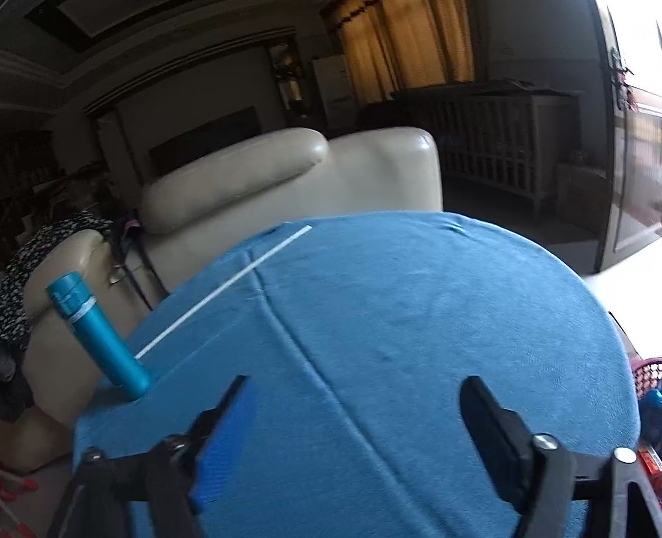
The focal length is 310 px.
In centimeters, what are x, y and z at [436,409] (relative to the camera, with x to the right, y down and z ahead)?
(10.5, 13.9, 27.2)

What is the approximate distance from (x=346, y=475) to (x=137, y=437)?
0.307m

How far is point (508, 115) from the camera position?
1.522 metres

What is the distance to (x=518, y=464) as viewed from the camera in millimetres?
60

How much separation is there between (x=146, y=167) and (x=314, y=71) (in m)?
2.810

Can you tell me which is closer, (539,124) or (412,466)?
(412,466)

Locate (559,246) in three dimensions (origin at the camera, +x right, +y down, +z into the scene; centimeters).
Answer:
(129.6, -16.3, 140.7)

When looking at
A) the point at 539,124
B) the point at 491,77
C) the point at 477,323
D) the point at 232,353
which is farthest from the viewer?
the point at 491,77

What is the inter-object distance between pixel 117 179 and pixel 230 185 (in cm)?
433.1

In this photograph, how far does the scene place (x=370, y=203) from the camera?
2.838 feet

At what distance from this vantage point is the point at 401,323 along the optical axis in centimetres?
39.6

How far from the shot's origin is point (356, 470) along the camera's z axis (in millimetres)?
238

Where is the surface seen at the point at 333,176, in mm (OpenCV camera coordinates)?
(5, -254, 820)

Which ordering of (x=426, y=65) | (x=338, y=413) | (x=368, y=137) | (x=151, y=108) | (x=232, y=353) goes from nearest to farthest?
1. (x=338, y=413)
2. (x=232, y=353)
3. (x=368, y=137)
4. (x=426, y=65)
5. (x=151, y=108)

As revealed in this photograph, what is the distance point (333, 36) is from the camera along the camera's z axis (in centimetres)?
388.7

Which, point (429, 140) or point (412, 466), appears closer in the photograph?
point (412, 466)

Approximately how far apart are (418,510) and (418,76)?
3668 mm

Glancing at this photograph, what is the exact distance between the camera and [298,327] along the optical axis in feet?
1.471

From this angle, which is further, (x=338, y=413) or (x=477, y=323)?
(x=477, y=323)

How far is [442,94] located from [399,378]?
7.400ft

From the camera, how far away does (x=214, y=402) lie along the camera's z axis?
357 millimetres

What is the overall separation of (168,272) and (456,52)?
3020 millimetres

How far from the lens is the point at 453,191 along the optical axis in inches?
93.61
